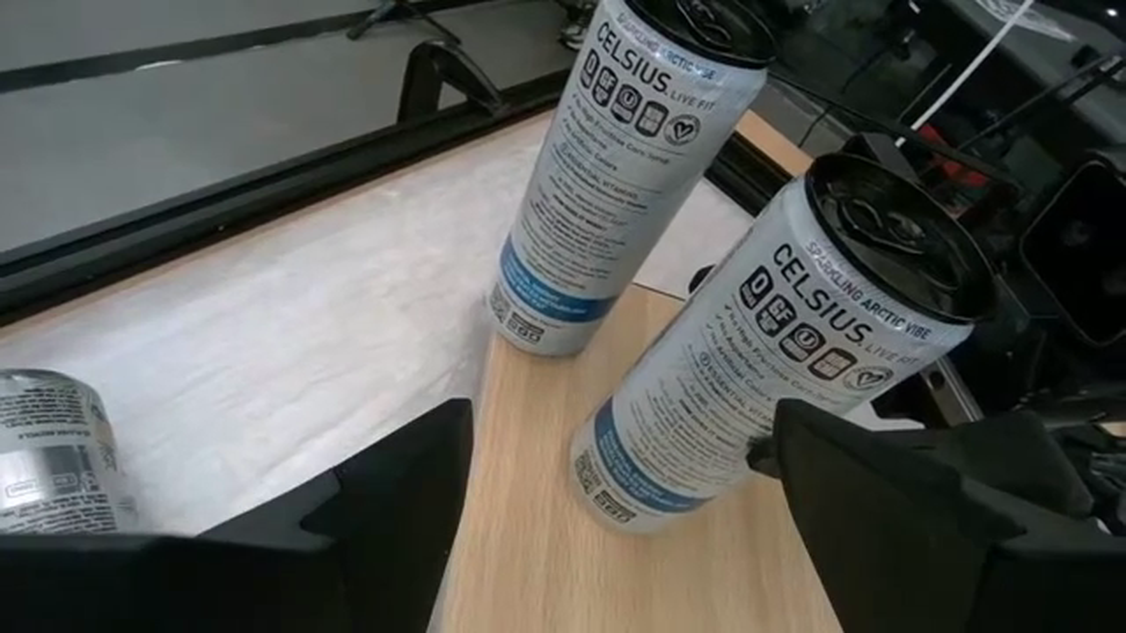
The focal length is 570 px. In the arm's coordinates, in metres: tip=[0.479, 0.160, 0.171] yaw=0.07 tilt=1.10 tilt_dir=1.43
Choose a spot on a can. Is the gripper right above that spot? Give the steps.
Can: pixel (665, 80)
Spot straight below the gripper: (460, 594)
Error right in the picture ≈ 0.009 m
Error up in the picture ≈ 0.101 m
Picture right, in the arm's axes = (cos(yaw), sin(yaw)) = (cos(0.07), sin(0.07)) = (0.998, 0.070)
Picture up, in the arm's axes = (-sin(yaw), cos(yaw)) = (-0.070, 0.998)
Move = error right × picture right + error up × picture up = 0.009 × (0.998, 0.070) + 0.101 × (-0.070, 0.998) = (0.002, 0.101) m
Target = tip + move = (0.479, 0.160) + (0.002, 0.101) = (0.481, 0.261) m
Length of the move = √(0.002² + 0.101²) = 0.101 m
Lined up (within 0.02 m)? 0.101 ≥ 0.02, so no
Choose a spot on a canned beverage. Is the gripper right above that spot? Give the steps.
Canned beverage: pixel (64, 494)
Spot straight below the gripper: (460, 594)
Error right in the picture ≈ -0.123 m
Error up in the picture ≈ 0.013 m
Picture right, in the arm's axes = (cos(yaw), sin(yaw)) = (cos(0.07), sin(0.07)) = (0.998, 0.070)
Picture up, in the arm's axes = (-sin(yaw), cos(yaw)) = (-0.070, 0.998)
Move = error right × picture right + error up × picture up = -0.123 × (0.998, 0.070) + 0.013 × (-0.070, 0.998) = (-0.124, 0.004) m
Target = tip + move = (0.479, 0.160) + (-0.124, 0.004) = (0.355, 0.164) m
Length of the move = √((-0.124)² + 0.004²) = 0.124 m
Lined up (within 0.02 m)? 0.124 ≥ 0.02, so no
